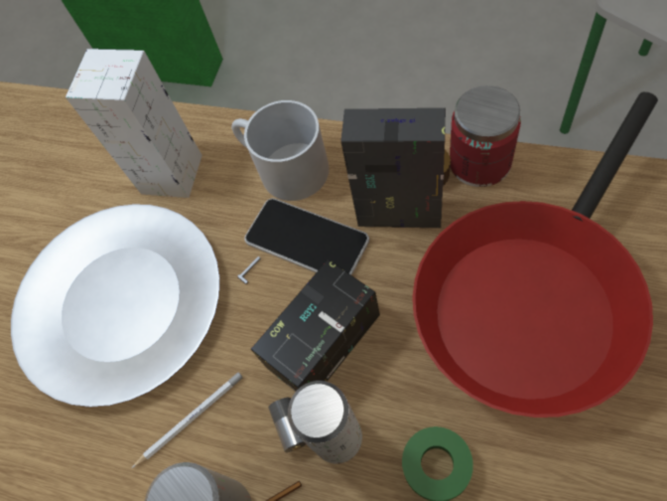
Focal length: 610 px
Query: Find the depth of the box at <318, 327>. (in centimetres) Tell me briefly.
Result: Somewhere near 62.1 cm.
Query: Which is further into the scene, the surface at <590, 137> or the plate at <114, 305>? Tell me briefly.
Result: Farther: the surface at <590, 137>
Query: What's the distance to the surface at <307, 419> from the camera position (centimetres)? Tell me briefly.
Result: Estimated at 51.6 cm.
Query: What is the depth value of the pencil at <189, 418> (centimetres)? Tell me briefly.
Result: About 66.0 cm from the camera.
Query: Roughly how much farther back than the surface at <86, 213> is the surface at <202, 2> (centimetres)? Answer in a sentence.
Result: I'd say 139.1 cm.
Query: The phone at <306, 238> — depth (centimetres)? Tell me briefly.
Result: 74.1 cm, roughly.
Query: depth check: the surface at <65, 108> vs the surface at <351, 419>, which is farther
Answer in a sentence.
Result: The surface at <65, 108> is farther.
